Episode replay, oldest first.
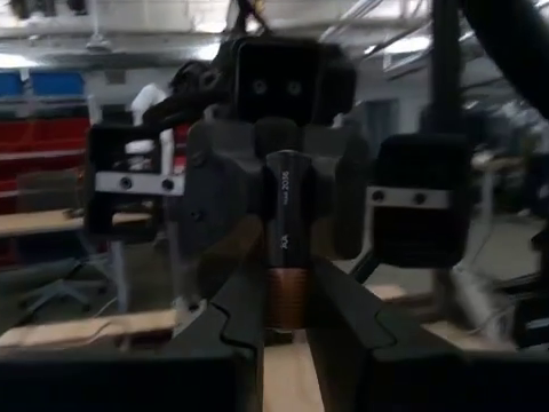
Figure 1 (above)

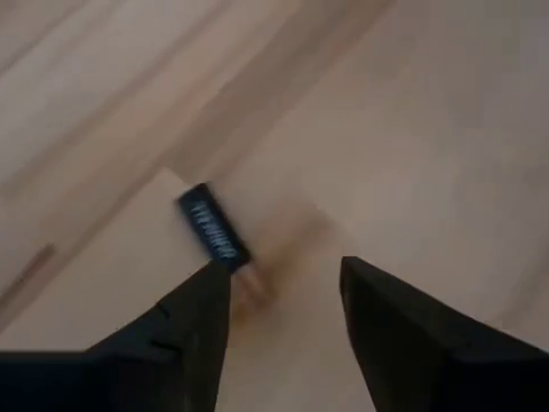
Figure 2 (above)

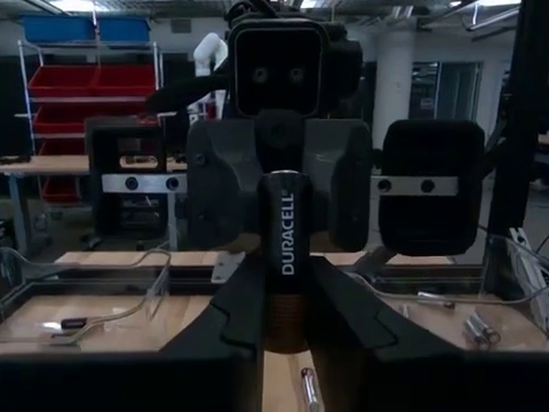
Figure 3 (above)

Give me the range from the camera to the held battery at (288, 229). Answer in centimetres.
Roughly 10 cm from the viewpoint.
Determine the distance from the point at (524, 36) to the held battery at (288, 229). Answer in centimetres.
I get 57 cm.
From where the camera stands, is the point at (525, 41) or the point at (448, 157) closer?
The point at (448, 157), by the look of it.
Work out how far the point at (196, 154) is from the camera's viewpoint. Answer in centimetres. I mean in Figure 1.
It's roughly 16 cm from the lens.
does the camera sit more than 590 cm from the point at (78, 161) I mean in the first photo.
No
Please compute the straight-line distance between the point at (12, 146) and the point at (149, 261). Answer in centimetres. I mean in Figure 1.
They're about 159 cm apart.
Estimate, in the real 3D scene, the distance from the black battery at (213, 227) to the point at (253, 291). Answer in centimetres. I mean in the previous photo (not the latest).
~3 cm
